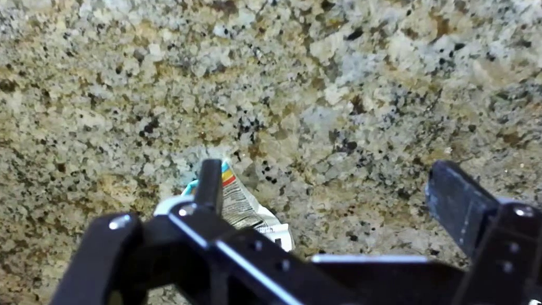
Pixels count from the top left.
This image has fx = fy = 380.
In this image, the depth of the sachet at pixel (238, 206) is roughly 33 cm.
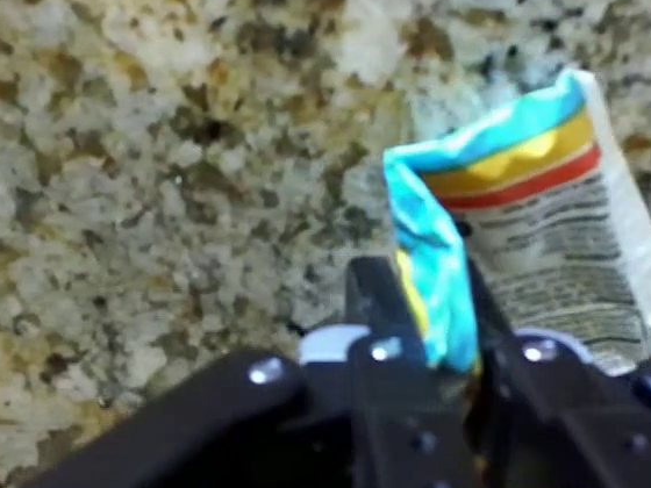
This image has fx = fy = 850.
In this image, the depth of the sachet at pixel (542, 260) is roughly 16 cm.
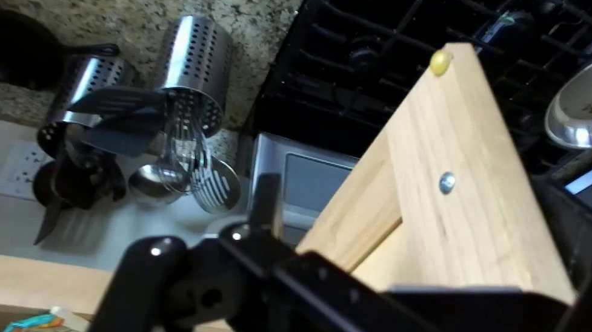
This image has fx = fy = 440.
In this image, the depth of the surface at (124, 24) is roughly 77 cm.
